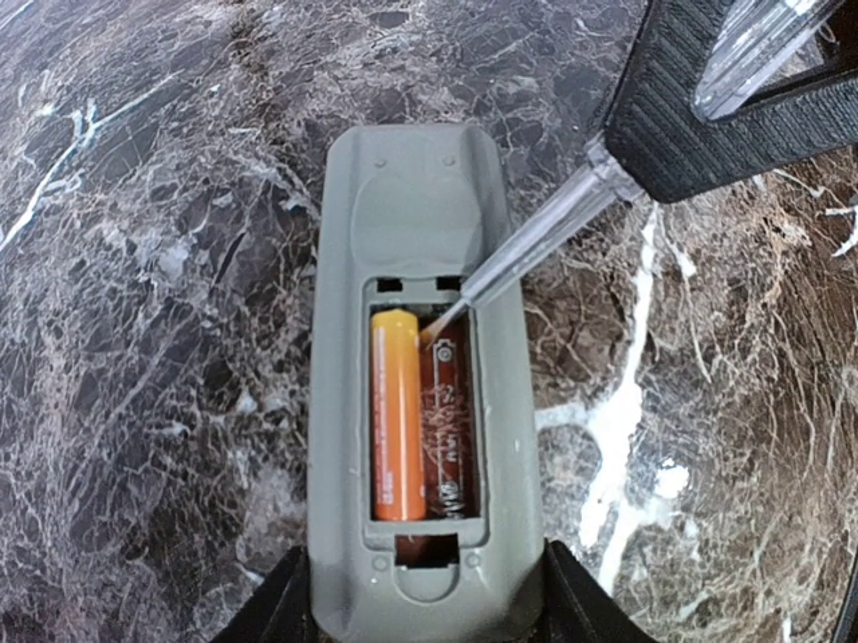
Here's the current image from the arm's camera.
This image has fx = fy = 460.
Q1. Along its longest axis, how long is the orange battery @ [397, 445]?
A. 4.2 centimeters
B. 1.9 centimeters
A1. A

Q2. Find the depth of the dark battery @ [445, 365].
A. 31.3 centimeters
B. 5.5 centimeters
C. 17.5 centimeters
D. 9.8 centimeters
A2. D

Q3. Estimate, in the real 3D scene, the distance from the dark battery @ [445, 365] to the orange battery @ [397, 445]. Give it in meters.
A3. 0.021 meters

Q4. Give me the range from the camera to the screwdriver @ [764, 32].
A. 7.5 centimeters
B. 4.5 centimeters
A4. B

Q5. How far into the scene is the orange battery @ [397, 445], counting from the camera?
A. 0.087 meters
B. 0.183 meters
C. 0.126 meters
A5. A

